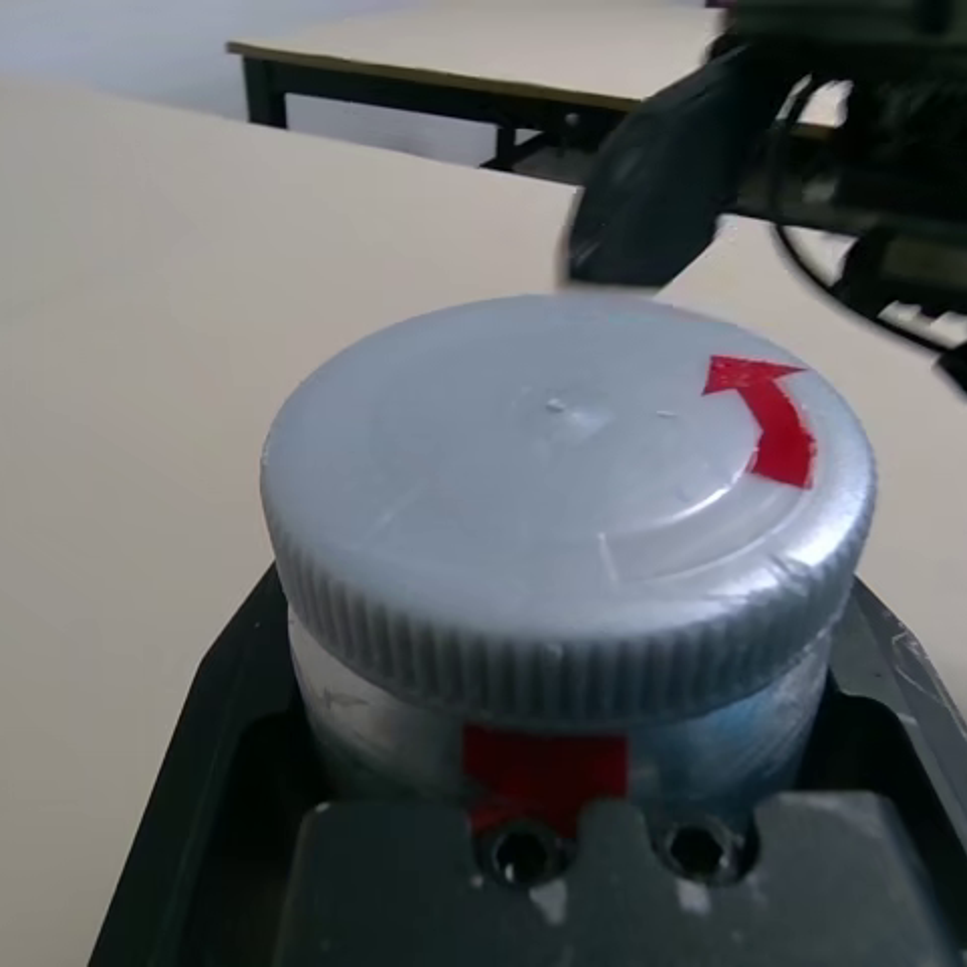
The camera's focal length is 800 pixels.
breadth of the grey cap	5 centimeters.
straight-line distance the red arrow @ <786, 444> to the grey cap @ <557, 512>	2 centimeters.
